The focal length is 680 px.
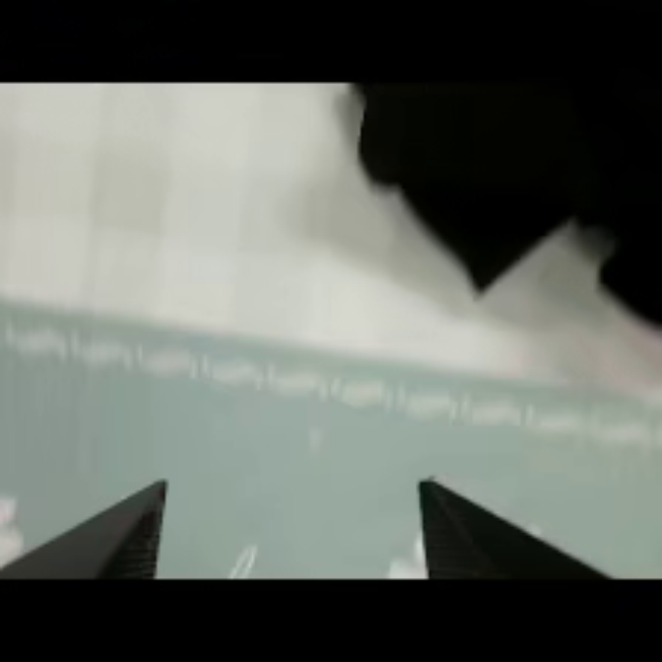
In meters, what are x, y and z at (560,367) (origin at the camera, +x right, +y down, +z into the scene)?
(0.148, 0.000, 0.369)

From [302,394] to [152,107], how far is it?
0.552ft

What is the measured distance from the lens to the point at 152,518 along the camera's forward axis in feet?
0.582

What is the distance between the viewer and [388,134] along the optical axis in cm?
34.5

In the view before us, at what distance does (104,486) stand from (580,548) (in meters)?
0.268

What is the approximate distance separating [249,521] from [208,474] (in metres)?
0.035

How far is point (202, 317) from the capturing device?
365 millimetres

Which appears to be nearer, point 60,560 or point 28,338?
point 60,560

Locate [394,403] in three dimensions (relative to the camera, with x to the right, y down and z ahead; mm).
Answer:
(59, 20, 371)

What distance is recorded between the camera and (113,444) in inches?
14.74

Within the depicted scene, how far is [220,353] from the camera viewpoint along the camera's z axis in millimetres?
368

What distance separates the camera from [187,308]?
364 mm

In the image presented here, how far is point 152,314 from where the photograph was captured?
0.365 m

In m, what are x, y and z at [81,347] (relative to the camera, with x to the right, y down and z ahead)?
(-0.112, -0.011, 0.368)

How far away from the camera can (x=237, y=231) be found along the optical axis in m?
0.358

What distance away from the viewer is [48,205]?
0.355 meters

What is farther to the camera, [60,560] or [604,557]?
[604,557]

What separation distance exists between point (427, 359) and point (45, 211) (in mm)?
217

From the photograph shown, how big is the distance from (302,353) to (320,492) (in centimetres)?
7.8

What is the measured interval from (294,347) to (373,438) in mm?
67

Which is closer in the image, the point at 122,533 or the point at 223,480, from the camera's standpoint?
the point at 122,533
